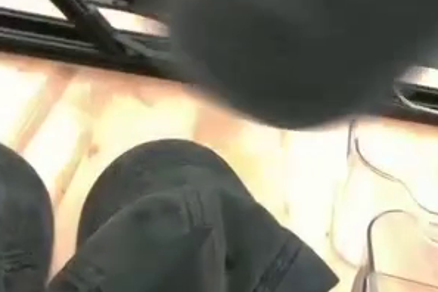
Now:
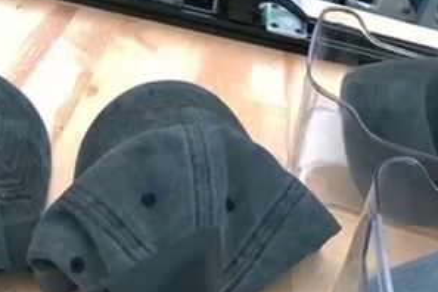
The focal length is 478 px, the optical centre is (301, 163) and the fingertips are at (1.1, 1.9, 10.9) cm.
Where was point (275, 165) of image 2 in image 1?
[271, 222]
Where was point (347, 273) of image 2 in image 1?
out of view
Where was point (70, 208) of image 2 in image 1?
[73, 280]
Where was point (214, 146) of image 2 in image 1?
[212, 207]
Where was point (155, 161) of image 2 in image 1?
[155, 226]
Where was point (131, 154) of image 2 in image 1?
[132, 220]
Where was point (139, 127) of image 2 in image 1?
[139, 190]
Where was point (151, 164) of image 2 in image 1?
[151, 230]
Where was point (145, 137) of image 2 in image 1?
[144, 203]
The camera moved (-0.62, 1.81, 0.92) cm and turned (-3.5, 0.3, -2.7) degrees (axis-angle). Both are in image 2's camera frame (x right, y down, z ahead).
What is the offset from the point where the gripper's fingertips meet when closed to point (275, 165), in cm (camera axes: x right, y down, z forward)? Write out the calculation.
Match in image 1: (271, 222)
Lens distortion: small
Corrected for the turn = (271, 222) rotated by (3.5, -0.3, 2.7) degrees = (267, 191)
Disparity in y = 191 - 165 = 26 px
Pixels from centre = 191 - 163 = 28 px
Depth = (focal length * move down - pixels from centre * move ahead) / disparity = (478 * 1.81 - 28 * 0.92) / 26 = (865.18 - 25.76) / 26 = 839.42 / 26 = 32.3 cm
Right of the camera = (x - centre x) * depth / focal length = (275 - 301) * 32.3 / 478 = -1.8 cm
Down from the camera = (y - centre y) * depth / focal length = (165 - 163) * 32.3 / 478 = 0.1 cm
Offset = (right, down, depth) - fingertips = (-1.8, 0.1, 32.3) - (1.1, 1.9, 10.9) = (-2.9, -1.8, 21.4) cm
If I closed now, would that point be between the fingertips? no
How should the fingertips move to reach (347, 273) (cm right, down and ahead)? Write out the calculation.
Match in image 1: out of view, so can't triangulate
Depth by eye: about 33.2 cm
Right of the camera = (x - centre x) * depth / focal length = (347 - 301) * 33.2 / 478 = 3.2 cm
Down from the camera = (y - centre y) * depth / focal length = (273 - 163) * 33.2 / 478 = 7.6 cm
Offset = (right, down, depth) - fingertips = (3.2, 7.6, 33.2) - (1.1, 1.9, 10.9) = (2.1, 5.7, 22.3) cm
If I closed now, would that point be between the fingertips? no
